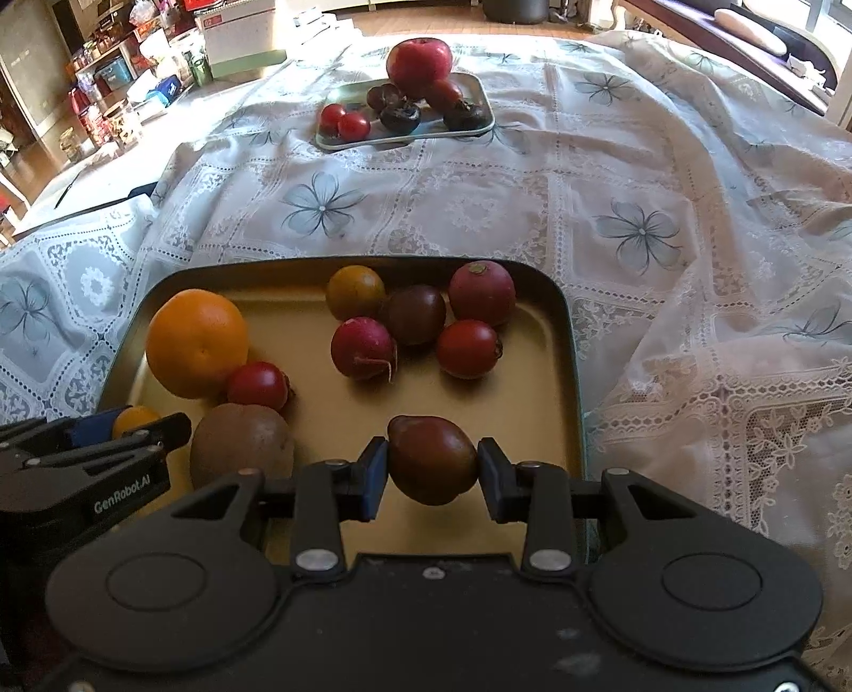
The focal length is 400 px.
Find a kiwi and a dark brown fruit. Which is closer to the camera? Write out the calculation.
Kiwi: pixel (243, 450), depth ≈ 17.1 cm
Dark brown fruit: pixel (432, 466), depth ≈ 12.4 cm
Comparison: 12.4 < 17.1
Closer: dark brown fruit
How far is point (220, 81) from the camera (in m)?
0.79
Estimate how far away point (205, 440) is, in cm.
17.2
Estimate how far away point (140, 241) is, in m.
0.35
